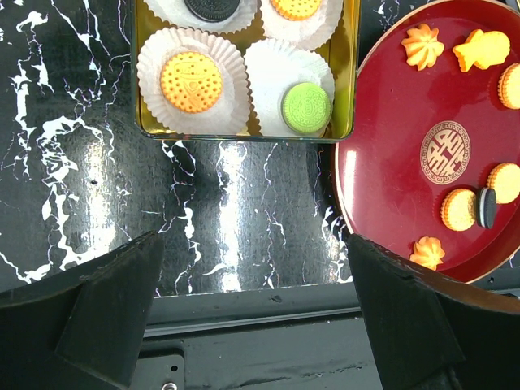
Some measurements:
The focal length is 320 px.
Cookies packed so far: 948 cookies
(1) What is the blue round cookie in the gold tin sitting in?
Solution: The round cookie in the tin is green, not blue, and it sits in a white paper cup.
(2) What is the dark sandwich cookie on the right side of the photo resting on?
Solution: It is resting on the red tray, next to yellow round cookies.
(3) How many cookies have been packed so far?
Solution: So far, 948 cookies have been packed.
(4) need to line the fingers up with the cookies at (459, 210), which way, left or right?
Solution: right
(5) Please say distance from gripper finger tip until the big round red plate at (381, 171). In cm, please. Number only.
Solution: 22.9
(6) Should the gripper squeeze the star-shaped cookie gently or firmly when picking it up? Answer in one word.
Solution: Gently
